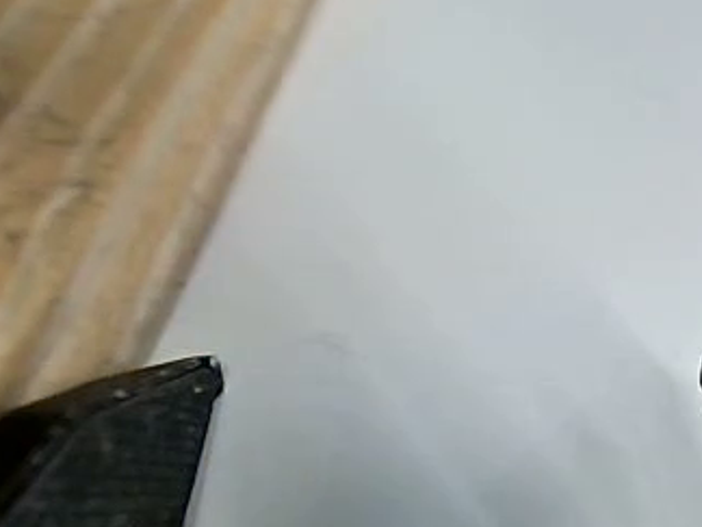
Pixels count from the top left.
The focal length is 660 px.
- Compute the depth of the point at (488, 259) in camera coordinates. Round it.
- 13 cm
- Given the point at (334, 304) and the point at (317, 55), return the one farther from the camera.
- the point at (317, 55)
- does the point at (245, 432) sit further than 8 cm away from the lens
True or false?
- true
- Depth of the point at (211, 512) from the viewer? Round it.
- 9 cm
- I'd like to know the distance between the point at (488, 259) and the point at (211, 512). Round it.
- 7 cm
